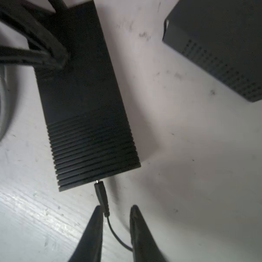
### Find the gripper displacement, left-right and up-down in the camera view, that aligns it with the switch at pixel (x=89, y=114). In cm, please.
left 2.0 cm / up 4.5 cm

### Project the fingertip-to-switch at pixel (x=89, y=114) vector onto the approach axis: how long is it? In cm, please.
4.8 cm

### How far is the small black plug at pixel (x=100, y=192) from the end effector fingertips? In cm, please.
2.5 cm

